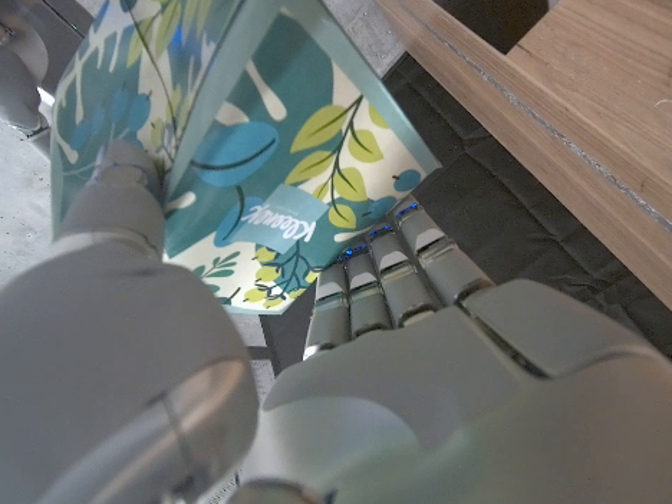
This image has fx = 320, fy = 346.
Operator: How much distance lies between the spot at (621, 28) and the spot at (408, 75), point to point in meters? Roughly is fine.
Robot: About 0.78 metres, straight-line.
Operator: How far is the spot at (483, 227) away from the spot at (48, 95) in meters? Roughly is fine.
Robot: ~0.68 metres
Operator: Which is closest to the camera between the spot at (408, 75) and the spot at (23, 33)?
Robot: Pretty sure it's the spot at (23, 33).
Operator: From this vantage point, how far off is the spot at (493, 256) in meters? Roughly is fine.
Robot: Approximately 0.65 metres.
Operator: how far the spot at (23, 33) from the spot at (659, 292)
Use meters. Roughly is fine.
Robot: My estimate is 0.80 metres.
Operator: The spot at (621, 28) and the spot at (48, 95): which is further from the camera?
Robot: The spot at (48, 95) is the farther one.
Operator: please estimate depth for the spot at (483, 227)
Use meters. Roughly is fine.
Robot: Depth: 0.67 metres.
